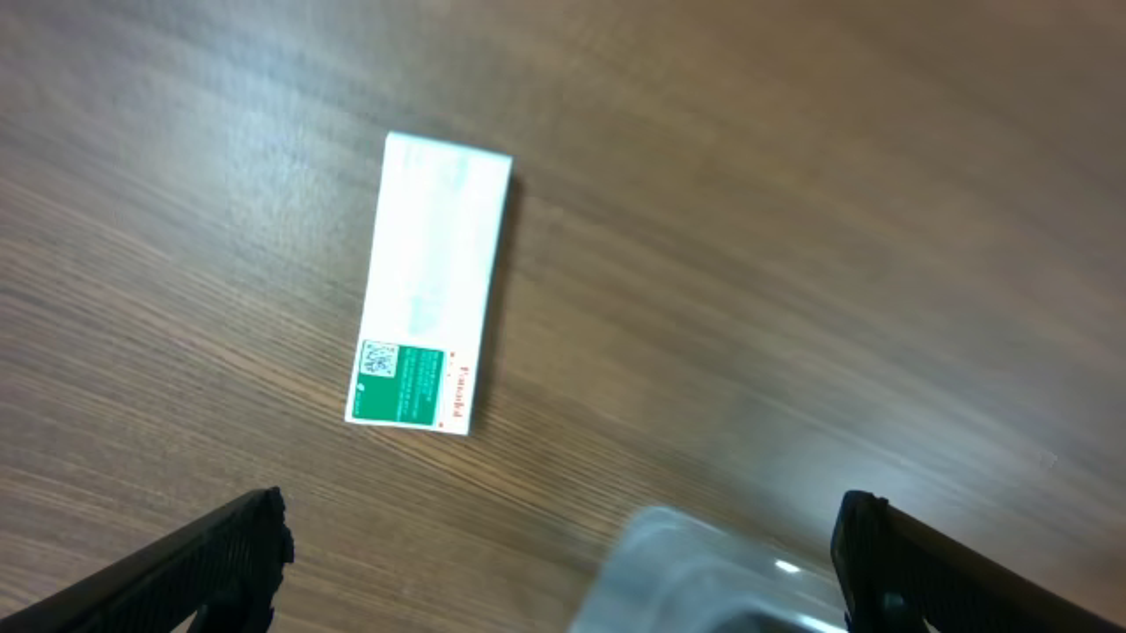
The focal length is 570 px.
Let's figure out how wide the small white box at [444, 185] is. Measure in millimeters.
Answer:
About 48 millimeters, judging by the image.
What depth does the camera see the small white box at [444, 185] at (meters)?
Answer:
0.236 meters, roughly.
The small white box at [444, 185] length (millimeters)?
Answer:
I'd say 118 millimeters.
